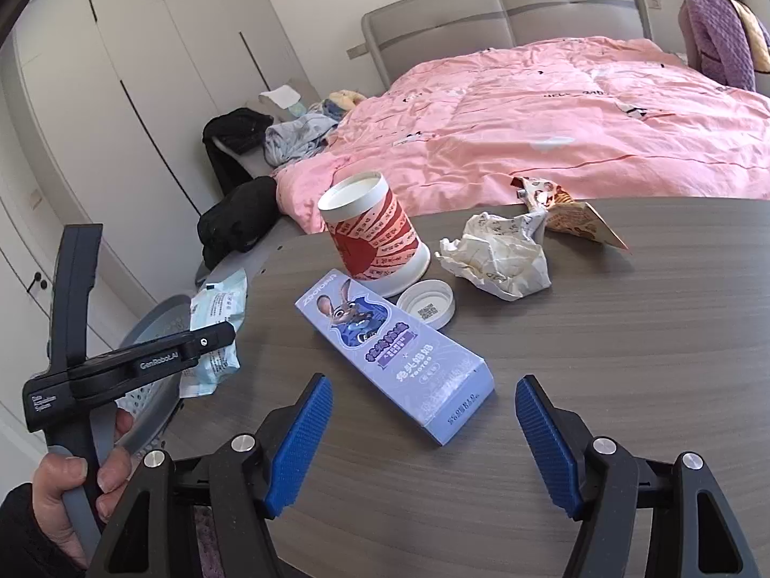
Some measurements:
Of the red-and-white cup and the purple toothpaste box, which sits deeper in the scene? the red-and-white cup
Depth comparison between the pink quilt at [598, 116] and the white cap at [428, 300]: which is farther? the pink quilt
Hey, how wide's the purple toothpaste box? 42 mm
